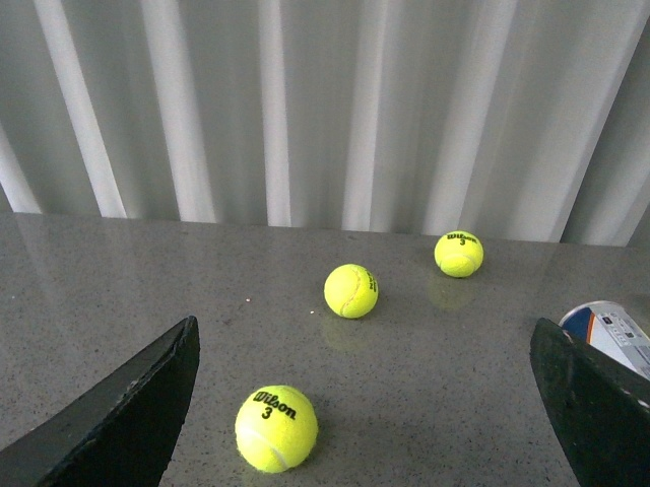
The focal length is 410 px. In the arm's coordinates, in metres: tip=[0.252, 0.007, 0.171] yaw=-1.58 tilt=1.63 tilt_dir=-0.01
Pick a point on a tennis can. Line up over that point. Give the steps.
Tennis can: pixel (609, 329)
Where the gripper would land: below the picture
Gap right in the picture: about 0.270 m
Gap up in the picture: about 0.229 m
Picture right, in the arm's axes = (cos(yaw), sin(yaw)) = (cos(-1.58), sin(-1.58)) = (-0.009, -1.000)
Picture up, in the arm's axes = (-sin(yaw), cos(yaw)) = (1.000, -0.009)
Move = gap right * picture right + gap up * picture up = 0.270 * (-0.009, -1.000) + 0.229 * (1.000, -0.009) = (0.227, -0.272) m
Target = tip + move = (0.252, 0.007) + (0.227, -0.272) = (0.479, -0.265) m
Distance to move = sqrt(0.227^2 + (-0.272)^2) = 0.354 m
Already lined up (within 0.02 m)? 0.354 >= 0.02, so no
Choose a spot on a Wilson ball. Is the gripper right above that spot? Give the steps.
Wilson ball: pixel (275, 429)
Where the gripper would land: below the picture
Gap right in the picture: about -0.040 m
Gap up in the picture: about 0.139 m
Picture right, in the arm's axes = (cos(yaw), sin(yaw)) = (cos(-1.58), sin(-1.58)) = (-0.009, -1.000)
Picture up, in the arm's axes = (-sin(yaw), cos(yaw)) = (1.000, -0.009)
Move = gap right * picture right + gap up * picture up = -0.040 * (-0.009, -1.000) + 0.139 * (1.000, -0.009) = (0.139, 0.039) m
Target = tip + move = (0.252, 0.007) + (0.139, 0.039) = (0.391, 0.046) m
Distance to move = sqrt(0.139^2 + 0.039^2) = 0.144 m
Lined up (within 0.02 m)? 0.144 >= 0.02, so no
